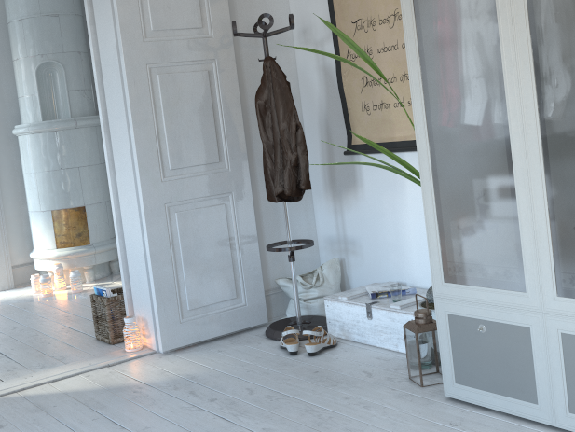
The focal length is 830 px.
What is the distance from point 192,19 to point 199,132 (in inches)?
23.6

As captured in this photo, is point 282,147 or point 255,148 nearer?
point 282,147

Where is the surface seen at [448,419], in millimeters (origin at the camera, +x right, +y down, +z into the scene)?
(565, 715, 3017)

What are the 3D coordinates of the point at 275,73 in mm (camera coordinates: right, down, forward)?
(-62, -726, 4187)

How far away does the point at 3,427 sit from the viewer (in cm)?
340

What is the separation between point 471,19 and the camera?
17.4ft

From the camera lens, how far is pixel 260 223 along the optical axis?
4669 mm

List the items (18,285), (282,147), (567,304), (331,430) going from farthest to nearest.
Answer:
(18,285)
(282,147)
(331,430)
(567,304)

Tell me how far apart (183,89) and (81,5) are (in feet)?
11.1

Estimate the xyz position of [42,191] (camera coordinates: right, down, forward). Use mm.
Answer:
(-1969, -192, 6507)

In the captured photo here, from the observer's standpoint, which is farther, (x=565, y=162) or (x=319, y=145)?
(x=565, y=162)

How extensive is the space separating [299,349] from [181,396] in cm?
74

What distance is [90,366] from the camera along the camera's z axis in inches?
163

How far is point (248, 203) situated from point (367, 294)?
825 millimetres

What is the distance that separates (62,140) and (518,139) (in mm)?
4504

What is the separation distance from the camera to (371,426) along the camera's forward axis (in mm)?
3016

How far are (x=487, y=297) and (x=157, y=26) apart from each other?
2198 mm

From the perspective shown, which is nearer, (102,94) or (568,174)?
(102,94)

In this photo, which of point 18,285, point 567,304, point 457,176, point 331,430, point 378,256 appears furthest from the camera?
point 18,285

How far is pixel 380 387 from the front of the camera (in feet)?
11.2

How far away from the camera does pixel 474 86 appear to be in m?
5.28

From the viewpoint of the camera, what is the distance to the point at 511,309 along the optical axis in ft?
9.48

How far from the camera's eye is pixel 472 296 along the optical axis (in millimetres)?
3022
